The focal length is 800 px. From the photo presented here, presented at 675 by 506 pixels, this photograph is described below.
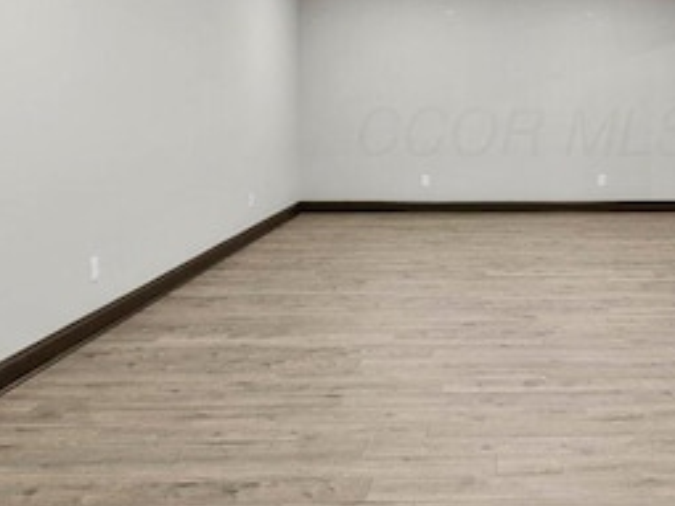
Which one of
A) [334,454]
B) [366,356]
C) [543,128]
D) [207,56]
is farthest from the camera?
[543,128]

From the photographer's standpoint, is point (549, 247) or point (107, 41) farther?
point (549, 247)

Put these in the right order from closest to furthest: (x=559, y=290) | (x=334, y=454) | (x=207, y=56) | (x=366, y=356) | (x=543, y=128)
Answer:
(x=334, y=454) → (x=366, y=356) → (x=559, y=290) → (x=207, y=56) → (x=543, y=128)

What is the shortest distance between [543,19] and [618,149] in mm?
1771

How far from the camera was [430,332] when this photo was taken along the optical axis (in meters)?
4.58

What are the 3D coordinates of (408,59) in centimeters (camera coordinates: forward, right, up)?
(914, 82, 224)

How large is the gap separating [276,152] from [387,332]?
4291mm

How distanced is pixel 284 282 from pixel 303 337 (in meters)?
1.47

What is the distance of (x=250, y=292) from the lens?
228 inches

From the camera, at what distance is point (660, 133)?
28.8ft

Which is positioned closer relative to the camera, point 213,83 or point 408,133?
point 213,83

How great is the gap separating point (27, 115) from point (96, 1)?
2.98 feet

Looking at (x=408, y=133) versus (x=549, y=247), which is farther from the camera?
(x=408, y=133)

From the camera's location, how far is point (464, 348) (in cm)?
424

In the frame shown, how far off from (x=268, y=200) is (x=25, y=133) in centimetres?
430

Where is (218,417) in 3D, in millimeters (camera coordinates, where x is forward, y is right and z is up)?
(3570, -440, -638)

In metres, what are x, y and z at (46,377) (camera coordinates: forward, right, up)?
(4.23, -1.28, -0.53)

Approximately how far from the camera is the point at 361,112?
9343 mm

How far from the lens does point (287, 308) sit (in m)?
5.32

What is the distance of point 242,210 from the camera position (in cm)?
752

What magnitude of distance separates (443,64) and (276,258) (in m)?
3.45

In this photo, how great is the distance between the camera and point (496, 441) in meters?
3.08

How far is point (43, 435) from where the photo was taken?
11.5 feet
